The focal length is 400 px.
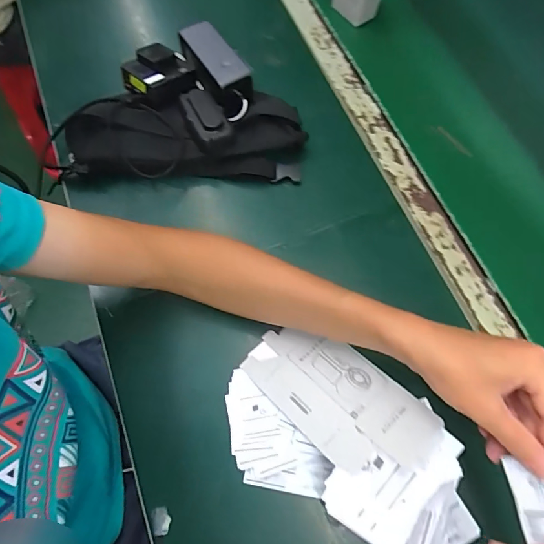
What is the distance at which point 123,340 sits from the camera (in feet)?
1.56

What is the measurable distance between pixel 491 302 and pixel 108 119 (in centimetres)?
51.1

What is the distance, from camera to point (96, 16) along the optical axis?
64.6 cm

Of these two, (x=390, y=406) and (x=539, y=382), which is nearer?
(x=539, y=382)

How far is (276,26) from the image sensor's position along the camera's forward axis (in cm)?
61.0

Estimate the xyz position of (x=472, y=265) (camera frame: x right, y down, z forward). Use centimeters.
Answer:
(24.4, -0.9, 49.7)

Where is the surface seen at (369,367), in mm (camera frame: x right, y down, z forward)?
(99, 97, 414)

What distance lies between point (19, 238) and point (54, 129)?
31.6cm

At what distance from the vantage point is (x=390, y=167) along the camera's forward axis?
0.54 m

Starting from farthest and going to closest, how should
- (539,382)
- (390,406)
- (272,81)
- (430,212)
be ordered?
(272,81), (430,212), (390,406), (539,382)

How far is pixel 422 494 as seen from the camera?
0.37 m

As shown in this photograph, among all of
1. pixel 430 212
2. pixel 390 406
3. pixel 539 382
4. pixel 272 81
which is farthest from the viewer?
pixel 272 81

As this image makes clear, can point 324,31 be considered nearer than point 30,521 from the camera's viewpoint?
No

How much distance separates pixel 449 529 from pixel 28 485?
1.259 ft

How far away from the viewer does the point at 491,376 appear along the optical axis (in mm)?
309

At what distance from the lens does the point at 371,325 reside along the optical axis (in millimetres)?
349

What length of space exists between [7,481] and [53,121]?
1.467ft

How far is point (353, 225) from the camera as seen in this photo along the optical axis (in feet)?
1.69

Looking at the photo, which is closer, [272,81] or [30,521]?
[30,521]

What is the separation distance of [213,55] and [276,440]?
47.6cm

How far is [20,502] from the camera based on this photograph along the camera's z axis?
0.31m

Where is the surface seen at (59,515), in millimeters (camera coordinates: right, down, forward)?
(-176, 202, 332)

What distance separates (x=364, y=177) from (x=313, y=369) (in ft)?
0.87
